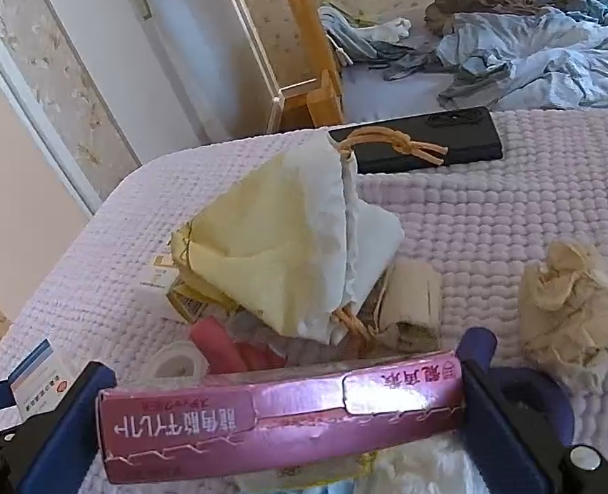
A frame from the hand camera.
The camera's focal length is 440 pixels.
**how far between pixel <242, 446> and pixel <272, 239>
I need it in m. Answer in a sentence.**
The distance is about 0.149 meters.

**how far between the long pink box near <278, 422> and the black phone near <467, 135>
I need it in m. Answer in a sentence.**
The distance is about 0.326 meters.

**how far between pixel <496, 126> and pixel <470, 11>
I need it in m. Answer in a sentence.**
The distance is about 1.777 meters.

